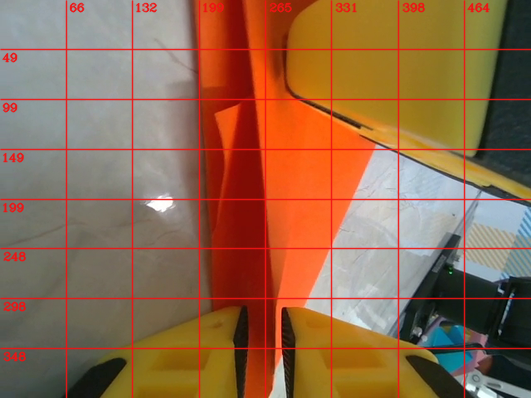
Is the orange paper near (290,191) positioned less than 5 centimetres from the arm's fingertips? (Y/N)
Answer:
Y
